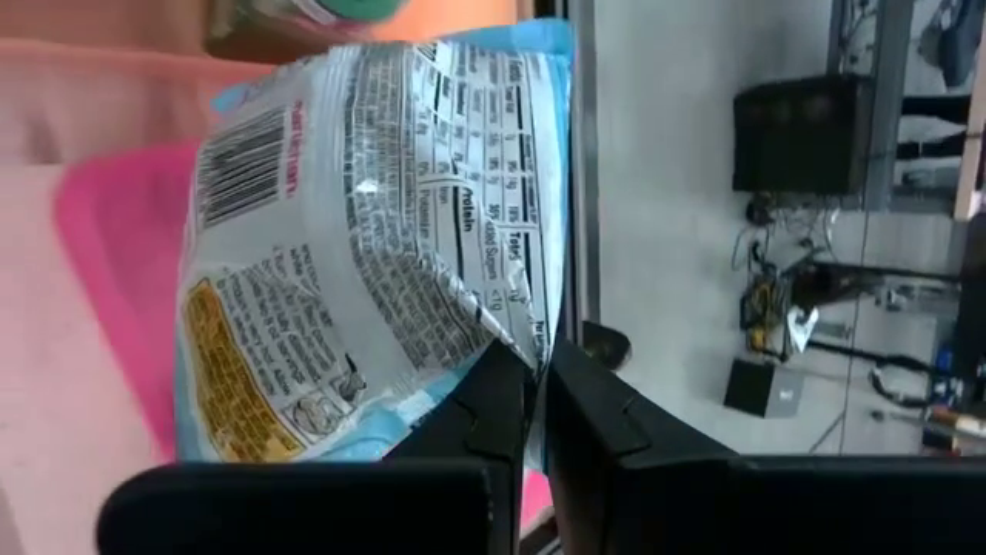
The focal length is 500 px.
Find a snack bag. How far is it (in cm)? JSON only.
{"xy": [375, 259], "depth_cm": 9.6}
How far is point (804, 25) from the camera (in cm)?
281.9
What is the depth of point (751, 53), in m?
2.479
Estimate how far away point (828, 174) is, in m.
2.131
